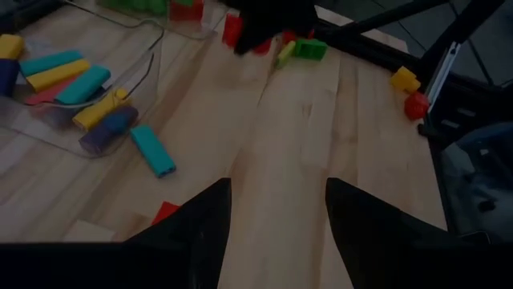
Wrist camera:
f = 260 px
Suppose the image were accidentally flipped horizontally. Would the small red block at (x=232, y=31) then show up to the right or left of the blue block at (x=33, y=67)? left
Shifting the gripper to the camera's left: is that moving closer to the small red block at (x=232, y=31)? yes
